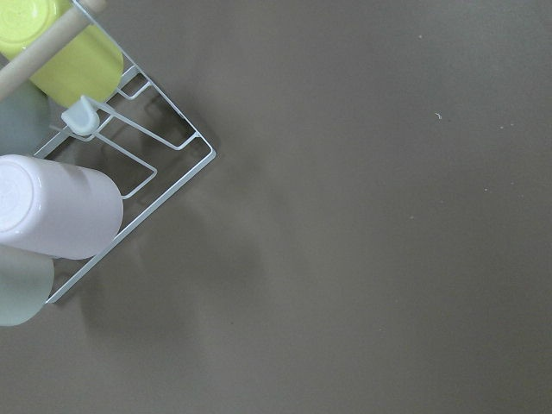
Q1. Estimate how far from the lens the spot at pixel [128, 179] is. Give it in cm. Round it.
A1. 42

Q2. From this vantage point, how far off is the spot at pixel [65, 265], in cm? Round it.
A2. 41

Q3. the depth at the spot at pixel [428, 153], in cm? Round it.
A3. 39

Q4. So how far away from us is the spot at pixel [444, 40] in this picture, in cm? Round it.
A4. 41

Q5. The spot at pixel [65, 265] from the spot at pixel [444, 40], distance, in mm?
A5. 449

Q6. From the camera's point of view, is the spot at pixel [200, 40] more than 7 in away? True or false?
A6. True

